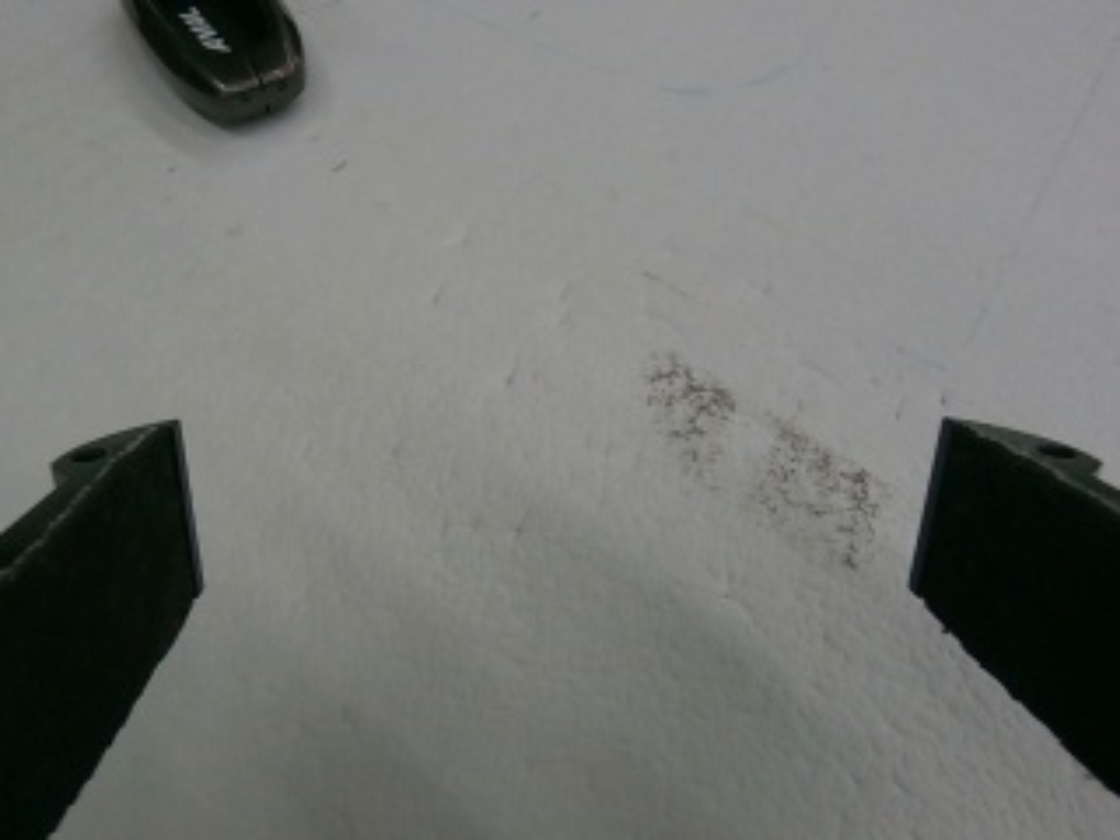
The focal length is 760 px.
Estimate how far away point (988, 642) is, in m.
0.085
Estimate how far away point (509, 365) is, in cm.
15.9
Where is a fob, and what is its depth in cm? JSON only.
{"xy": [222, 43], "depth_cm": 20.0}
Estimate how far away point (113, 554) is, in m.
0.076
